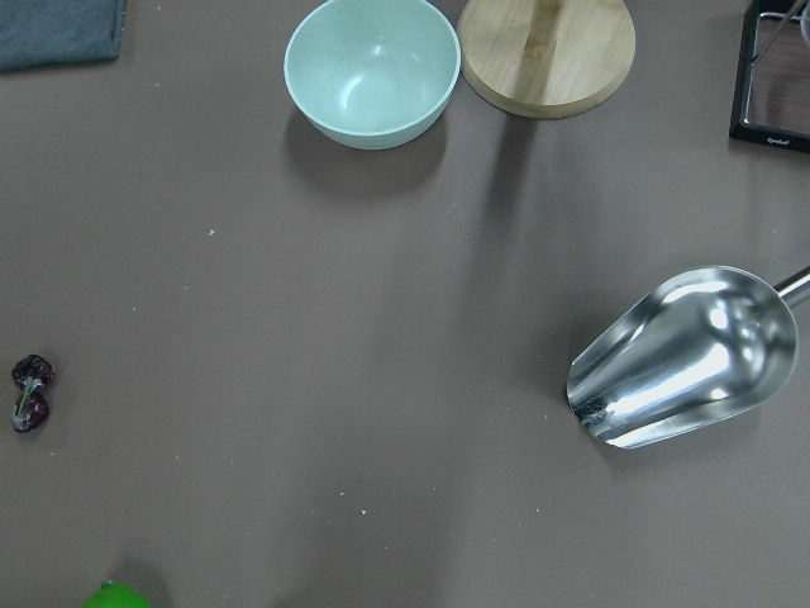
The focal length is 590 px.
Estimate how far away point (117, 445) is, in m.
0.428
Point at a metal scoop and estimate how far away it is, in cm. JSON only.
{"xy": [704, 348], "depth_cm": 39.2}
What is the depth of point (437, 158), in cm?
48.1
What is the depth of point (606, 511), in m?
0.393
